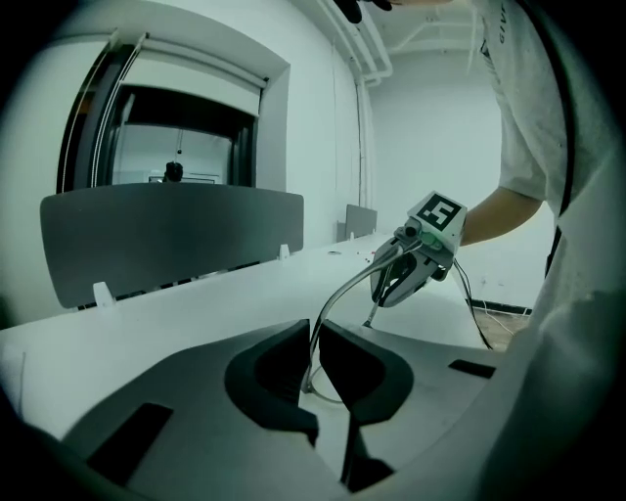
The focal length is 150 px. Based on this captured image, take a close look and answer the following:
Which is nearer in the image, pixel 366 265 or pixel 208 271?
pixel 208 271

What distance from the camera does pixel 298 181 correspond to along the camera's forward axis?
703 millimetres

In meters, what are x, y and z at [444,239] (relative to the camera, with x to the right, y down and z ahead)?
(0.186, -0.014, 0.170)

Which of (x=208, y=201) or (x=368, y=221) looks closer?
(x=208, y=201)

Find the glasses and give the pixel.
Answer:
(336, 297)

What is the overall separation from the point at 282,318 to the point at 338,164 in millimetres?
1151

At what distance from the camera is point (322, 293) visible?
0.34m

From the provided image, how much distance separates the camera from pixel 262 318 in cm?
23.9

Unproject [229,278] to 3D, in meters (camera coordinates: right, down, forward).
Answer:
(-0.241, 0.083, 0.386)

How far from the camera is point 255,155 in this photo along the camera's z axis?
726 mm

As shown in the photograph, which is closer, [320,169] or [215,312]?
[215,312]

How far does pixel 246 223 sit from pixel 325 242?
64.5 centimetres

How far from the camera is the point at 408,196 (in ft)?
4.75

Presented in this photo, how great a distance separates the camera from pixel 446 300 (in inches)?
10.67

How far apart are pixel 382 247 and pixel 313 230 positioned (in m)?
0.65

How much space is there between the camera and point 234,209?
0.40 m

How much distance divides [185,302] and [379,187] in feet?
6.28

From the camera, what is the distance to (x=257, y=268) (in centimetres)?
47.3
